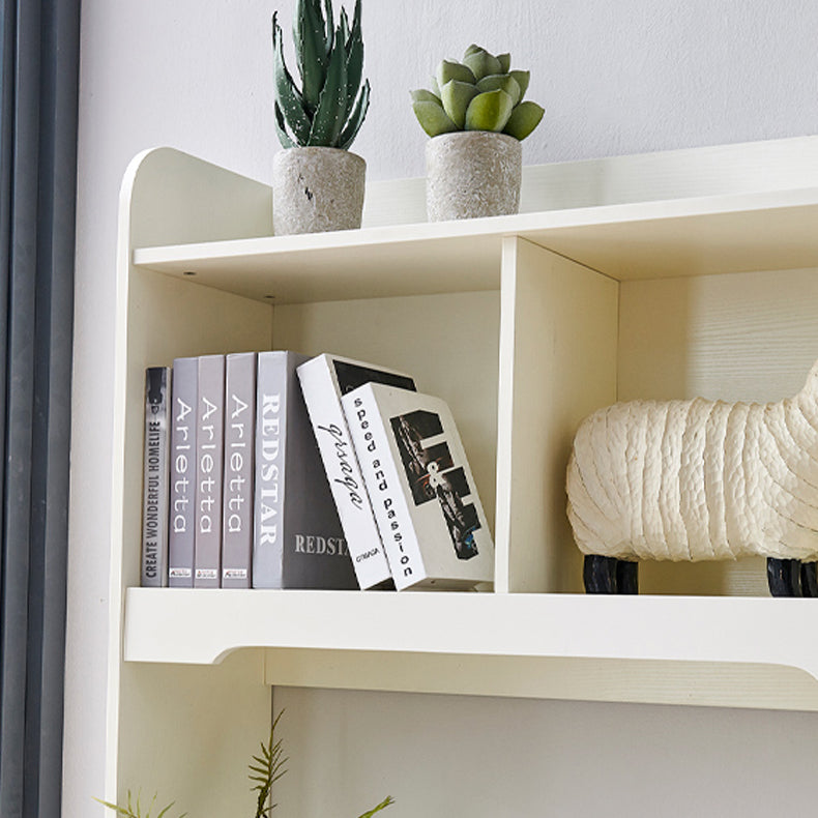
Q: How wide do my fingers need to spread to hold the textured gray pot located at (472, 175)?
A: 0.3 feet
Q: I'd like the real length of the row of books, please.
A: 1.1 feet
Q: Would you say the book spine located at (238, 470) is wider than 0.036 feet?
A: yes
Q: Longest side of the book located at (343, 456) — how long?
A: 0.7 feet
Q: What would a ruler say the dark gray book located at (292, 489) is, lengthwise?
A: 0.7 feet
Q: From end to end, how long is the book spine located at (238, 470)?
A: 0.7 feet
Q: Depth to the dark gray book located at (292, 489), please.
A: 6.1 feet
